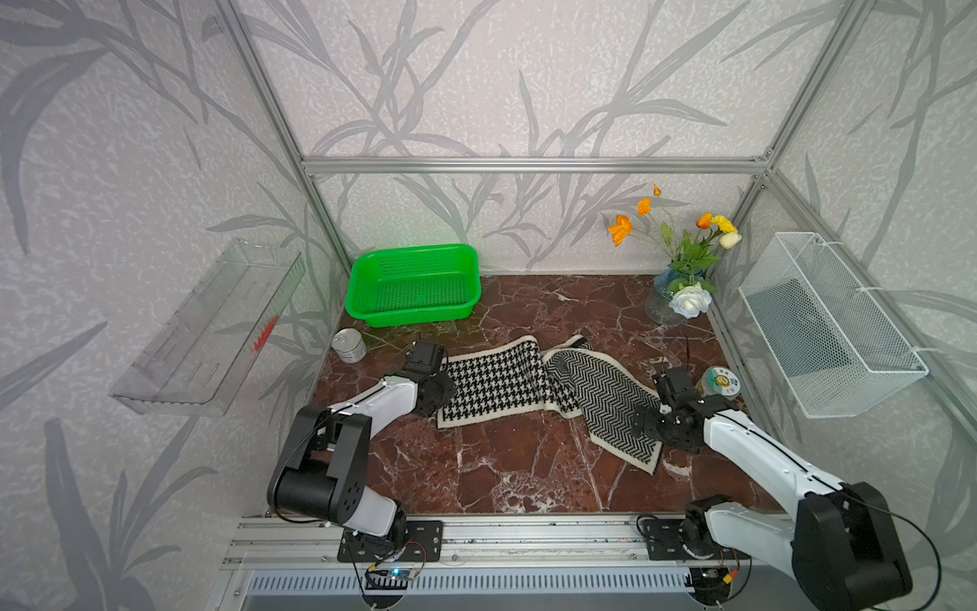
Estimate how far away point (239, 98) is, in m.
0.776
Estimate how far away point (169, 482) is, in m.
0.622
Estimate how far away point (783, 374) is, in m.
0.770
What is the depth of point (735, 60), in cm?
80.9
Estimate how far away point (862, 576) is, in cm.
40.3
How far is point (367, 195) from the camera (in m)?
1.052
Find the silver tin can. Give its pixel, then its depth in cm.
(350, 345), 98.7 cm
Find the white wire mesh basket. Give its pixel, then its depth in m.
(821, 347), 0.874 m
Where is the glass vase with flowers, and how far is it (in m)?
(680, 288), 0.838 m
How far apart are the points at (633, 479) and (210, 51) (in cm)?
120.8
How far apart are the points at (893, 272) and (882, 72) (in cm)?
37.2
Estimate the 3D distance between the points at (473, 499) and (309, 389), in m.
0.556
